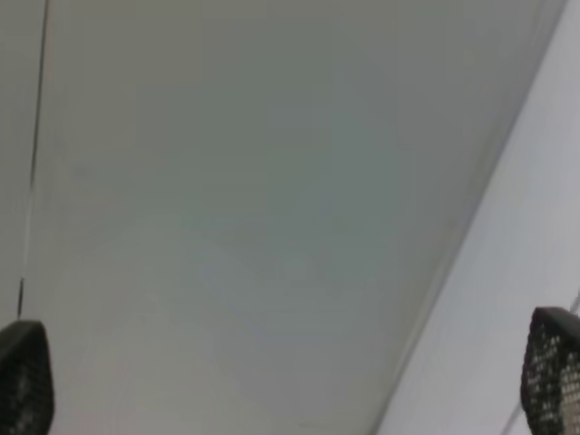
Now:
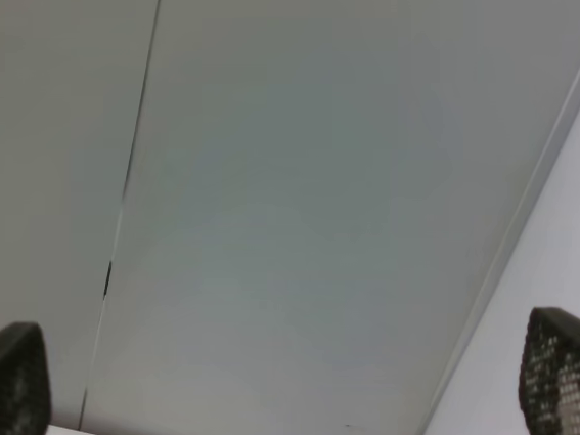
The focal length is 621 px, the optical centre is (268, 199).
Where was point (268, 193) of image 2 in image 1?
[211, 186]
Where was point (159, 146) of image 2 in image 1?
[79, 140]
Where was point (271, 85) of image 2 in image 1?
[208, 64]
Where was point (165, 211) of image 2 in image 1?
[93, 213]
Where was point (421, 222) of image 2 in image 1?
[381, 207]
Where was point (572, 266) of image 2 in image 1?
[545, 250]
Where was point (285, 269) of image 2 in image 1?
[235, 267]
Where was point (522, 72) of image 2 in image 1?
[485, 38]
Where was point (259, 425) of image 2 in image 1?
[214, 430]
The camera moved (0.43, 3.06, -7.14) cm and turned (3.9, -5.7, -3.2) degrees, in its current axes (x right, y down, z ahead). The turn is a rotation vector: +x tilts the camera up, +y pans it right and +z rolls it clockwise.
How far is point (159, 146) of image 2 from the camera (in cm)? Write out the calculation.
Match in image 1: (79, 140)
Lens distortion: small
With the camera's turn undone = (79, 140) rotated by (-3.9, 5.7, 3.2) degrees = (148, 175)
Parallax in y = 175 - 146 = 29 px
Pixels from centre = 175 - 199 = -24 px
Depth = (focal length * move down - pixels from centre * move ahead) / parallax = (621 * 3.06 - (-24) * (-7.14)) / 29 = (1900.26 - 171.36) / 29 = 1728.9 / 29 = 59.6 cm
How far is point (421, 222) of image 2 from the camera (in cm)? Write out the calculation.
Match in image 1: (381, 207)
Lens distortion: small
With the camera's turn undone = (381, 207) rotated by (-3.9, 5.7, 3.2) degrees = (445, 258)
Parallax in y = 258 - 222 = 36 px
Pixels from centre = 258 - 199 = 59 px
Depth = (focal length * move down - pixels from centre * move ahead) / parallax = (621 * 3.06 - 59 * (-7.14)) / 36 = (1900.26 - (-421.26)) / 36 = 2321.52 / 36 = 64.5 cm
